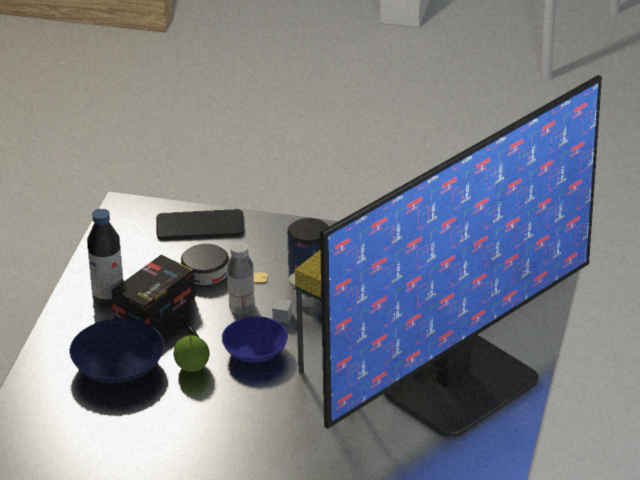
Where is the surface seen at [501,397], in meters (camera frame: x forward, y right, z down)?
(3.637, 0.295, 0.256)

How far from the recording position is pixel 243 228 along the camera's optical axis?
4.03 metres

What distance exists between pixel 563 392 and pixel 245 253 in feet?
3.75

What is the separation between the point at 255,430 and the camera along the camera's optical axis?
359.7 cm

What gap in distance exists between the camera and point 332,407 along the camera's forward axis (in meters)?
3.44

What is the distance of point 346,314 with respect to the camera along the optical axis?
3357mm

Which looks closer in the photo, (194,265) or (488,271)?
(488,271)

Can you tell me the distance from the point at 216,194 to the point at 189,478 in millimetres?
1835

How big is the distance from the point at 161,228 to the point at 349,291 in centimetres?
77.5

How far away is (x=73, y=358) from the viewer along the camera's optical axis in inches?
145.82

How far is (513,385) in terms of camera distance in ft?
12.01

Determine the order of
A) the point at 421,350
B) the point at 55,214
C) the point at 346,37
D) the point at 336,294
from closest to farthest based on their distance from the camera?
the point at 336,294 < the point at 421,350 < the point at 55,214 < the point at 346,37

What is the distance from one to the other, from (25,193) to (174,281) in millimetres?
1561

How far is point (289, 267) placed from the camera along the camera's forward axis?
3.88 meters

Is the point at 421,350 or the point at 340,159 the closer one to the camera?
the point at 421,350

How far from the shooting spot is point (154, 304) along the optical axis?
12.403ft

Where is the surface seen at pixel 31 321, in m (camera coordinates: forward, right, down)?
(4.901, -0.632, 0.178)

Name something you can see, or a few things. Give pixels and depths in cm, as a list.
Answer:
- box (155,292): 378.7 cm
- block (282,310): 380.4 cm
